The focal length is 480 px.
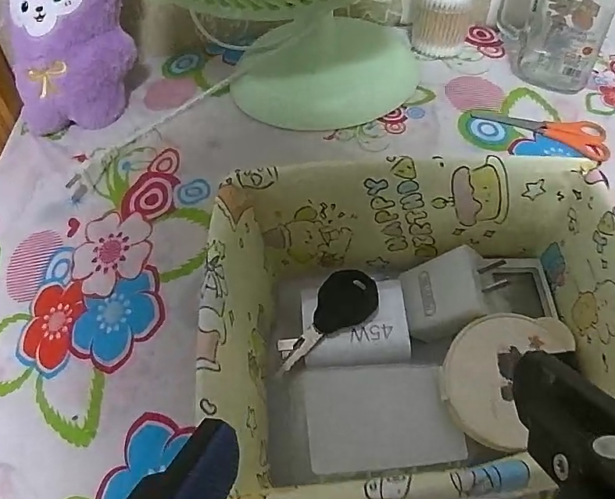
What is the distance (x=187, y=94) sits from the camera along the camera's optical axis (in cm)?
44.5

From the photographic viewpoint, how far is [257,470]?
19.3 centimetres

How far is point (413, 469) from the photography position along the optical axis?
0.201m

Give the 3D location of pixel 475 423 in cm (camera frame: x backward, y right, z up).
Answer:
(-20.3, 7.6, -8.1)

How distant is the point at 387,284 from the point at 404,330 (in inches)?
1.19

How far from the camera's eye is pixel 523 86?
418mm

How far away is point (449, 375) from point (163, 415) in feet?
0.555

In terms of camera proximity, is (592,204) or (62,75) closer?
(592,204)

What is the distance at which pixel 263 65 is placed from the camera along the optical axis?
0.422 metres

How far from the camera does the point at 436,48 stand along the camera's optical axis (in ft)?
1.458

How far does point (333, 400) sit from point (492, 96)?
1.070 ft

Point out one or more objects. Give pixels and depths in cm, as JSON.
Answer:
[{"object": "floral tablecloth", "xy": [92, 294], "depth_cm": 32.4}, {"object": "black car key", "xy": [346, 301], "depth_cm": 25.4}, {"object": "grey plug adapter", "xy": [445, 294], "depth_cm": 24.9}, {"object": "yellow-green fabric box", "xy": [320, 215], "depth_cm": 24.9}, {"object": "round cream compact", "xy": [488, 372], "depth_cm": 21.8}]

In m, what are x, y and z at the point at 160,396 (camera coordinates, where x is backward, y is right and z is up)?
(-0.276, -0.093, -0.086)

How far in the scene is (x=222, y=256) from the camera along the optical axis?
0.695ft

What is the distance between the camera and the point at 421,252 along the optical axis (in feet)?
0.898

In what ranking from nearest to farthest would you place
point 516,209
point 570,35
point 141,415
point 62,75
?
point 516,209, point 141,415, point 570,35, point 62,75

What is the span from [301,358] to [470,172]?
12.8 cm

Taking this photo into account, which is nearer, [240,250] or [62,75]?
[240,250]
